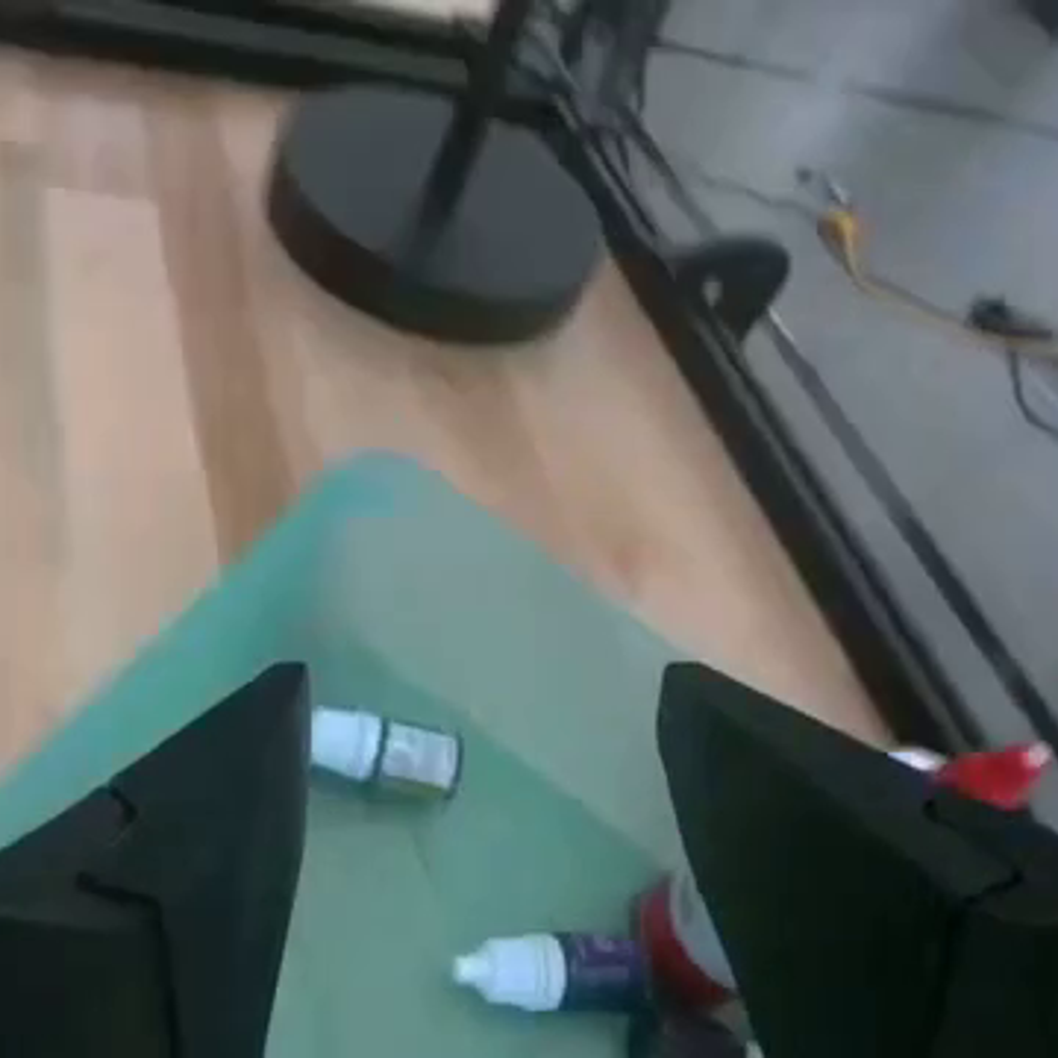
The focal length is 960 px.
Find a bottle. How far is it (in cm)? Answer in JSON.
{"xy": [542, 971], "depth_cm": 22.8}
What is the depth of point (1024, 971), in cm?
5.3
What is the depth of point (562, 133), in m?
0.505
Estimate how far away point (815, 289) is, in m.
2.307
